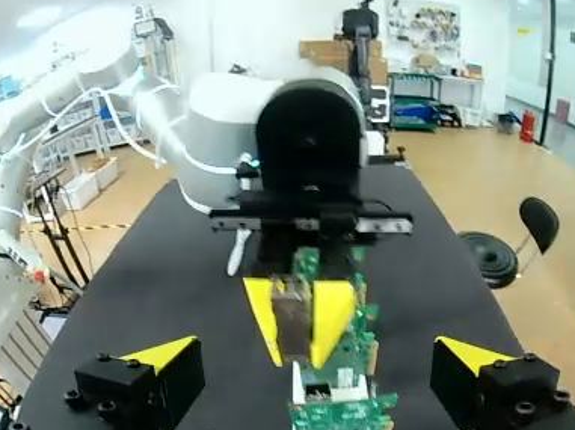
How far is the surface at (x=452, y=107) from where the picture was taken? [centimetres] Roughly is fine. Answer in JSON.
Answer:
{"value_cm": 355}
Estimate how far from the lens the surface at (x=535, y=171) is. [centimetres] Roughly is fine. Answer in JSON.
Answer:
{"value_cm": 242}
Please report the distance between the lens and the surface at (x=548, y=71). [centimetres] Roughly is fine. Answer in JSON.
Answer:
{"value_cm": 273}
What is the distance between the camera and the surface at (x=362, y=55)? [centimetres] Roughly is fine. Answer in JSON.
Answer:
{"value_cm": 208}
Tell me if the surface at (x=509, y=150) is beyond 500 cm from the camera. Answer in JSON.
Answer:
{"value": false}
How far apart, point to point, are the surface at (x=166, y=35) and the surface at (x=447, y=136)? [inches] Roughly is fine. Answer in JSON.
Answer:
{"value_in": 147}
